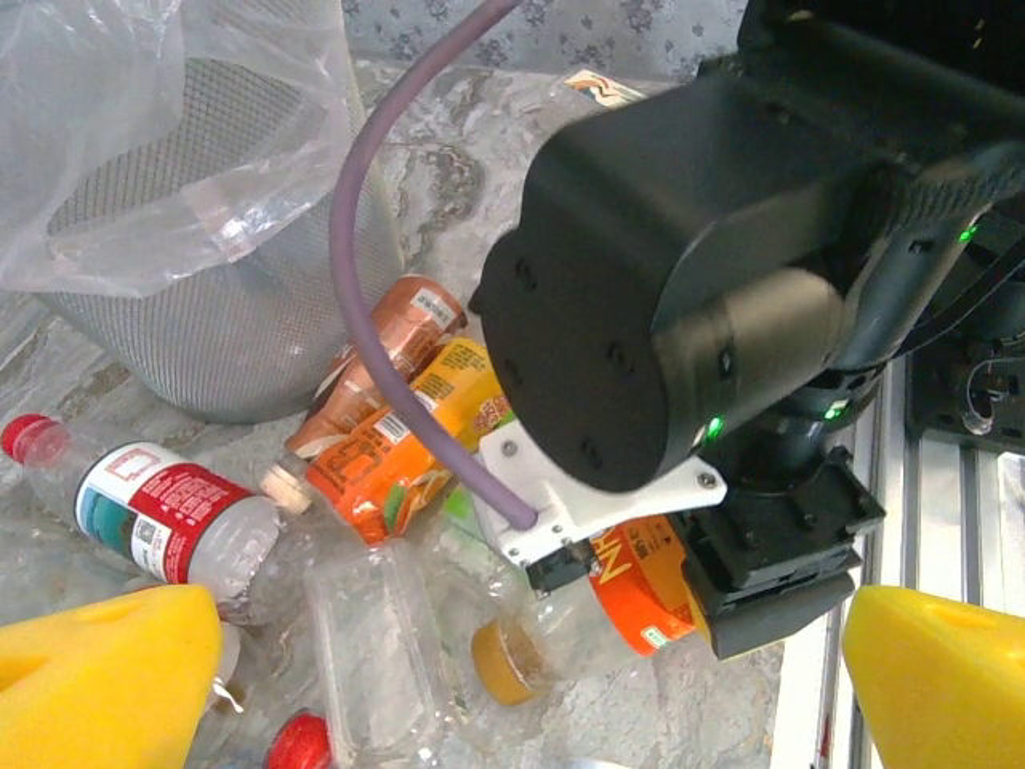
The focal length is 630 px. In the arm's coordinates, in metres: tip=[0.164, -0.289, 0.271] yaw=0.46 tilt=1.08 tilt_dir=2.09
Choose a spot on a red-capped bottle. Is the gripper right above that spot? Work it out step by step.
Red-capped bottle: at (159, 521)
Spot straight below the gripper: below the image
Offset right in the image ≈ -0.219 m
Offset up in the image ≈ 0.108 m
Image right, in the arm's axes = (cos(yaw), sin(yaw)) = (cos(0.46), sin(0.46)) = (0.896, 0.444)
Image up, in the arm's axes = (-sin(yaw), cos(yaw)) = (-0.444, 0.896)
Move = offset right × image right + offset up × image up = -0.219 × (0.896, 0.444) + 0.108 × (-0.444, 0.896) = (-0.244, 0.000) m
New position = tip + move = (0.164, -0.289) + (-0.244, 0.000) = (-0.080, -0.289) m
Length of the move = √((-0.244)² + 0.000²) = 0.244 m
Lined up (within 0.02 m)? 0.244 ≥ 0.02, so no
